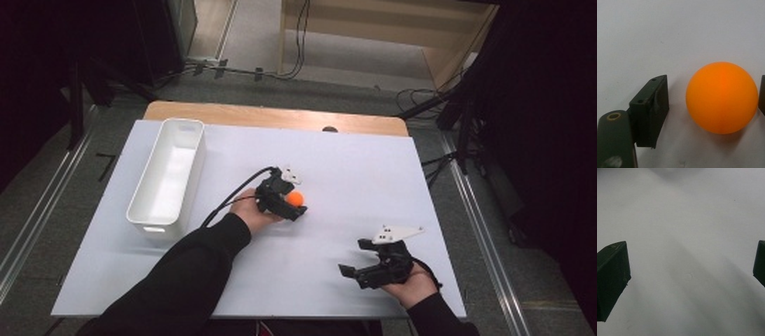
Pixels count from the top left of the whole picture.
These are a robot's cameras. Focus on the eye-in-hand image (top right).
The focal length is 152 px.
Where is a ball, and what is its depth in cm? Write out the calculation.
Position in the image: (721, 97)
Endpoints: (722, 61), (722, 134)
Size in the image = 134 - 61 = 73 px
Real size ≈ 3.8 cm
Distance from the camera = focal length * real size / size in the image = 152 * 3.8 / 73 = 7.9 cm
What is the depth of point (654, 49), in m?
0.122
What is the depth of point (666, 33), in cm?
12.8
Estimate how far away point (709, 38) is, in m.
0.127
